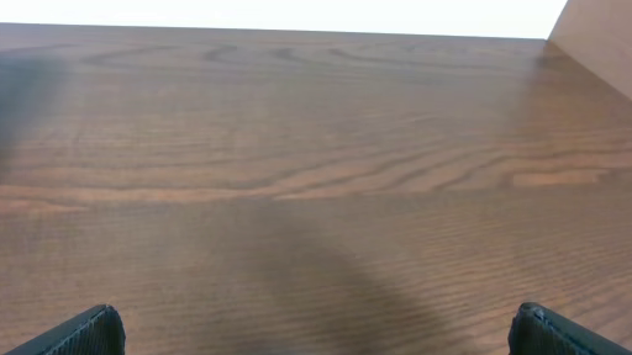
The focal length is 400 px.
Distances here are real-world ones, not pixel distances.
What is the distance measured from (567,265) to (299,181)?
0.222 meters

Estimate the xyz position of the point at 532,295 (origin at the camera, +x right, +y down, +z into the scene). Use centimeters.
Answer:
(15.5, 8.4, 28.2)

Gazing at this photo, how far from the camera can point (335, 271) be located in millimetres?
279

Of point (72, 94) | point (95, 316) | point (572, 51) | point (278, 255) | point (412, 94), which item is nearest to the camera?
point (95, 316)

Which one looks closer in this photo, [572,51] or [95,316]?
[95,316]

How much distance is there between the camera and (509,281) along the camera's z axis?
11.37 inches

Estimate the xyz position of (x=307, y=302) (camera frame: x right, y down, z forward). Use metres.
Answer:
(-0.005, 0.082, 0.258)

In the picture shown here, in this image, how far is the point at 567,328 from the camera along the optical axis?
7.6 cm

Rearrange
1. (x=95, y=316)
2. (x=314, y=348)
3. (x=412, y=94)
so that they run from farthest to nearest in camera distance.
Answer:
(x=412, y=94) → (x=314, y=348) → (x=95, y=316)

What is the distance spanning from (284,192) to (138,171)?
0.122m

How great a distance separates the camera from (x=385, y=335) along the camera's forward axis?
0.247m

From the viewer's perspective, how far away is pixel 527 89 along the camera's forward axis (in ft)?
1.740

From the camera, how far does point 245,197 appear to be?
0.322 meters

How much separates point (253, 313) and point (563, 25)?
68.2cm

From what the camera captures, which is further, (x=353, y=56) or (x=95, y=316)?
(x=353, y=56)

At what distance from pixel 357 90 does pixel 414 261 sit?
0.245m

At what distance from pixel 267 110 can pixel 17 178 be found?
0.226 meters

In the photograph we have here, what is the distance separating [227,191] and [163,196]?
1.96 inches

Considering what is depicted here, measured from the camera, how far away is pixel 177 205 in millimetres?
308

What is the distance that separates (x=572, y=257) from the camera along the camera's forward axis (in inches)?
12.39

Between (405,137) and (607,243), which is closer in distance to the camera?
(607,243)

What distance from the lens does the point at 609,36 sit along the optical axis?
575 millimetres

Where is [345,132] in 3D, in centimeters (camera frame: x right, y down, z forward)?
(2.9, -4.5, 40.7)
